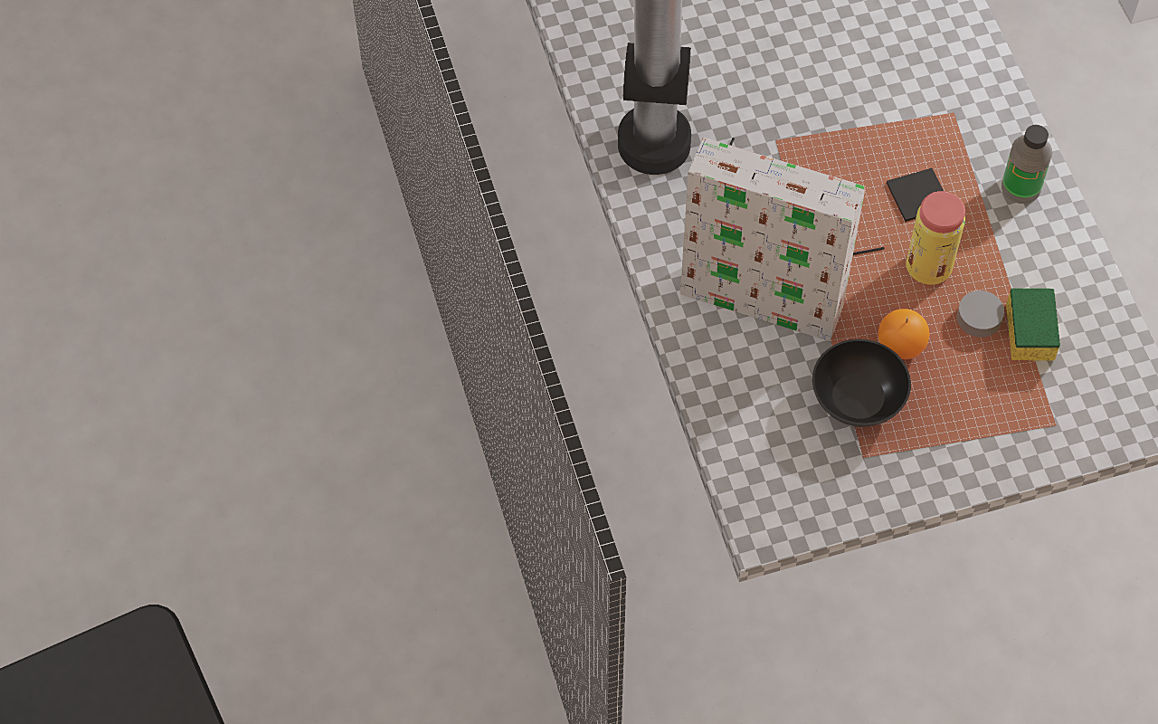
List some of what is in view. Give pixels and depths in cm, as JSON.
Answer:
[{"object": "box", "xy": [768, 238], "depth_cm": 275.7}, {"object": "sponge", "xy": [1032, 324], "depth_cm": 287.3}]

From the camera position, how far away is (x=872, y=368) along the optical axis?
2.88 metres

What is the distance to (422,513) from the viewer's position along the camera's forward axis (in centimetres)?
374.8

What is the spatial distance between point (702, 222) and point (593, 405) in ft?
3.62

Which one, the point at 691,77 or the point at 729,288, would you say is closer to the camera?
the point at 729,288

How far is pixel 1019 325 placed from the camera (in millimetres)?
2873

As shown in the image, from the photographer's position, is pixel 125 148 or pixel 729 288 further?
pixel 125 148

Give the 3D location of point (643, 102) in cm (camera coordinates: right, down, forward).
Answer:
(8.4, -33.8, 293.7)

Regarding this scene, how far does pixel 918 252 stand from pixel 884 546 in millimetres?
934

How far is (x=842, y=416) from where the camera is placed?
111.89 inches

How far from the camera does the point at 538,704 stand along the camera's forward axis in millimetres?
3581

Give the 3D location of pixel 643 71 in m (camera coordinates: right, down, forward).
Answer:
(0.082, -0.369, 2.856)

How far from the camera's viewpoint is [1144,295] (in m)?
3.95

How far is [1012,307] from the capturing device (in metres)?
2.89

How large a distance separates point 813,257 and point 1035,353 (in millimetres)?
339

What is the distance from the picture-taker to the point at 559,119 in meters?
4.14

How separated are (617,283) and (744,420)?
1.15 m
